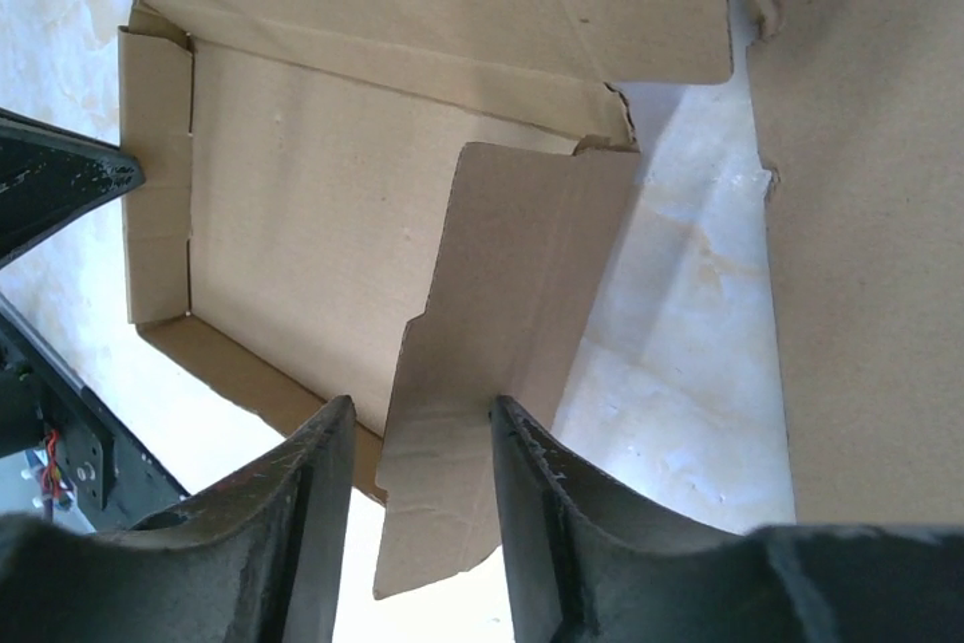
How far forward is the box located at column 382, row 146, measured from the fingertips along where the gripper points? In centimetres, please.
9.4
what sideways move puts the gripper in line with the box located at column 382, row 146? In centimetres, please. Count right as positive.
-1.5
